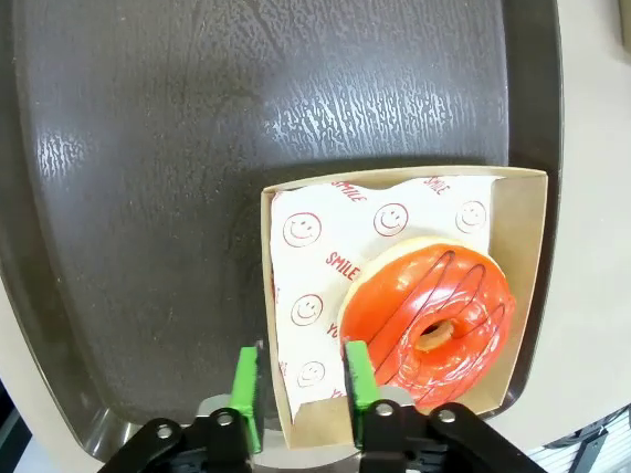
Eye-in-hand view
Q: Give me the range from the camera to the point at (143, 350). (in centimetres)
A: about 20.6 centimetres
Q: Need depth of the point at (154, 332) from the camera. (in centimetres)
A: about 20.3 centimetres
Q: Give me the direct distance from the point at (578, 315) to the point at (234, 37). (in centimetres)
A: about 28.7 centimetres
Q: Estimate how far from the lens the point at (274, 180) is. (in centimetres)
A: about 18.4 centimetres
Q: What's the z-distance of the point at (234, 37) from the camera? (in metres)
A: about 0.162 metres
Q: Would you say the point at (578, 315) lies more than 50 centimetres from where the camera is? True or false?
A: false
